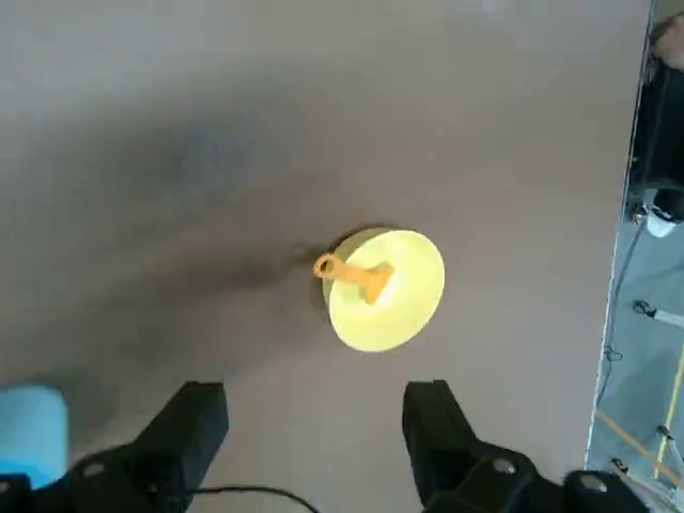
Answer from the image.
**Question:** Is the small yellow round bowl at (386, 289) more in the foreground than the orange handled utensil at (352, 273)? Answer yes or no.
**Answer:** no

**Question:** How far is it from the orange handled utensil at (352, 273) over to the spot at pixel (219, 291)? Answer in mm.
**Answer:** approx 114mm

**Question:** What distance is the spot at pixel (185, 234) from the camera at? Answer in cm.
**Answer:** Depth: 32.2cm.

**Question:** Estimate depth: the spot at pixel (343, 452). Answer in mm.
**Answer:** I'd say 489mm.

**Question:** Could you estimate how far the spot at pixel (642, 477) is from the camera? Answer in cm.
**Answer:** It's 270.9cm away.

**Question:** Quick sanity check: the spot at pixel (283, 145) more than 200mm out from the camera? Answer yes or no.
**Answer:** yes

